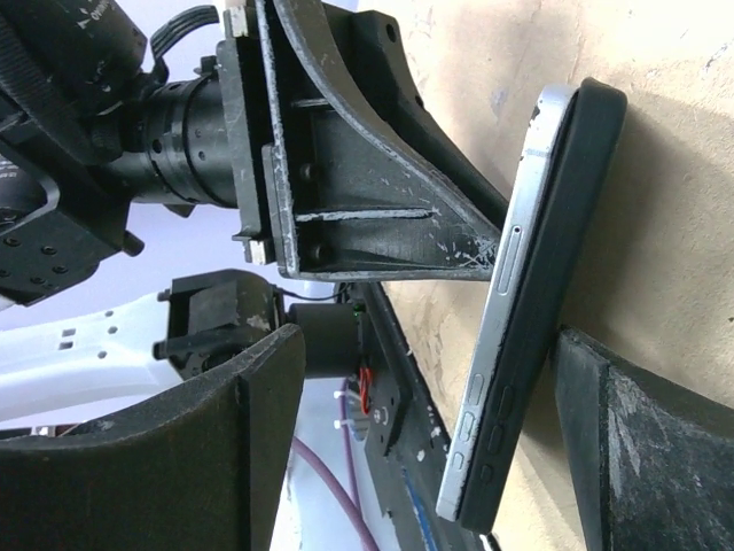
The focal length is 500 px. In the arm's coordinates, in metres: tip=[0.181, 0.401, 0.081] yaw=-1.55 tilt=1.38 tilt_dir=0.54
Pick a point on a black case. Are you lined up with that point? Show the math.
Black case: pixel (562, 219)
Spot straight below the gripper: (607, 335)
Error right in the image: about 0.037 m (measured in the arm's xy plane; from this camera angle, the point appears left of the landing spot)
Error up in the image: about 0.028 m
Image right, in the arm's axes = (cos(yaw), sin(yaw)) = (cos(-1.55), sin(-1.55)) = (0.021, -1.000)
Image up, in the arm's axes = (-sin(yaw), cos(yaw)) = (1.000, 0.021)
Move = error right * image right + error up * image up = 0.037 * (0.021, -1.000) + 0.028 * (1.000, 0.021) = (0.029, -0.036) m
Target = tip + move = (0.181, 0.401) + (0.029, -0.036) = (0.210, 0.365) m
Length of the move = sqrt(0.029^2 + (-0.036)^2) = 0.046 m
Lined up (within 0.02 m)? 0.046 >= 0.02, so no
